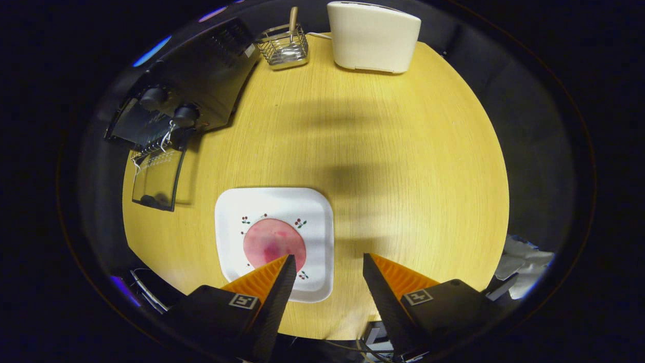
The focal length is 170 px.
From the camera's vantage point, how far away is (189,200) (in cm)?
23.3

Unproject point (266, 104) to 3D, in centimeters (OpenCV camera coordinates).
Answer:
(-9.0, -14.2, 23.4)

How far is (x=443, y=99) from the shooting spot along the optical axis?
18.4 centimetres

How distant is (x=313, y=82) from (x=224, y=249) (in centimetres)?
31.6

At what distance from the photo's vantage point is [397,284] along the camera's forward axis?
0.255 ft

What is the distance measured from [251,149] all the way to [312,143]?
0.090 metres

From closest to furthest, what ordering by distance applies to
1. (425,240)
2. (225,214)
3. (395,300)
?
(395,300), (425,240), (225,214)

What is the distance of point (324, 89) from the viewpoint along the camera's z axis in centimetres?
21.9

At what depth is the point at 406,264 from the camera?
0.534 ft

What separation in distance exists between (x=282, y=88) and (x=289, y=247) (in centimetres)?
27.4

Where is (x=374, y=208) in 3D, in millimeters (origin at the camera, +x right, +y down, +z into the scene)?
(58, 34, 182)

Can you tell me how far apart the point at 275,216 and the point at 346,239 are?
0.303 feet

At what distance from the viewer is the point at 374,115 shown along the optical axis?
19.9cm

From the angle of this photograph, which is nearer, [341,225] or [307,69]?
[341,225]

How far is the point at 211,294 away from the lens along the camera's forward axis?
0.184ft

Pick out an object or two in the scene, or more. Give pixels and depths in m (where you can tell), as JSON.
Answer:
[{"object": "wooden table", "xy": [407, 152], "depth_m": 0.184}, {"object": "black toaster oven", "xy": [206, 75]}, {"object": "cream-coloured appliance", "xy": [374, 35]}, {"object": "white square plate", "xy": [313, 219], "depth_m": 0.189}, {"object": "wire basket", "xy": [285, 46]}]

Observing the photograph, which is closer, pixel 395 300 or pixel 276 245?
pixel 395 300

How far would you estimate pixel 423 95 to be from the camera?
7.51 inches
